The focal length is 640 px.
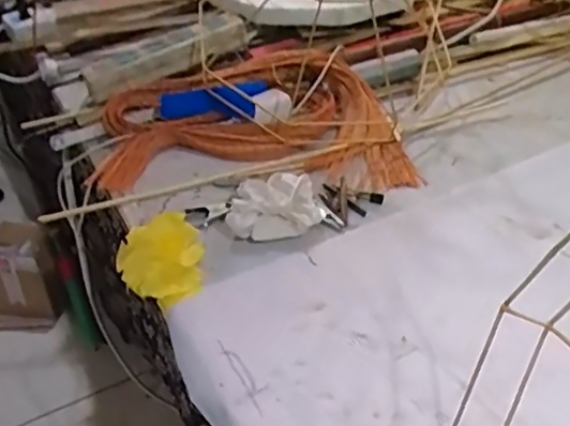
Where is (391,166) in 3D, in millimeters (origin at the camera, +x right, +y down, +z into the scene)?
(127, -56, 764)

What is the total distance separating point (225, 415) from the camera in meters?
0.505

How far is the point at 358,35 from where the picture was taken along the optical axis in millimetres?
1007

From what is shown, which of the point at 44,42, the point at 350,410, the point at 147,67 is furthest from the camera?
the point at 44,42

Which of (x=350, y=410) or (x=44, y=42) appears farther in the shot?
(x=44, y=42)

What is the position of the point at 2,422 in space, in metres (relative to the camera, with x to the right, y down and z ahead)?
(-0.624, 0.463, 1.430)

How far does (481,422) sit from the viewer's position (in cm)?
48.6

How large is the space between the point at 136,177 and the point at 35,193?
1247 millimetres

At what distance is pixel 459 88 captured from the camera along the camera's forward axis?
2.998 ft

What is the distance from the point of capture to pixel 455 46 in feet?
3.188

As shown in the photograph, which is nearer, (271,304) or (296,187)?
(271,304)

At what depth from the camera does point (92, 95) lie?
0.896 meters

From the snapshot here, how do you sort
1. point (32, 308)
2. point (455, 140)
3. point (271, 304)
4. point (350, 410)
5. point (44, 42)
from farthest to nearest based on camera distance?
1. point (32, 308)
2. point (44, 42)
3. point (455, 140)
4. point (271, 304)
5. point (350, 410)

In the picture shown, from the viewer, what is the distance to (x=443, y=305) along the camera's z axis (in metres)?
0.595

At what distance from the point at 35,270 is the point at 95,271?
1.097 ft

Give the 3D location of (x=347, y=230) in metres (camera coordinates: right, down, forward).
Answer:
(0.066, 0.019, 0.674)

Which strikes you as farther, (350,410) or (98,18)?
(98,18)

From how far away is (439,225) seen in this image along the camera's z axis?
2.205 ft

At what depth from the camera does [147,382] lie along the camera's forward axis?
1.477m

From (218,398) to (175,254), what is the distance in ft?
0.603

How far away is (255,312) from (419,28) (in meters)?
0.597

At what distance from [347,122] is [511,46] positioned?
0.340 m

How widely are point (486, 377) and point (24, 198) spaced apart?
181.7 cm
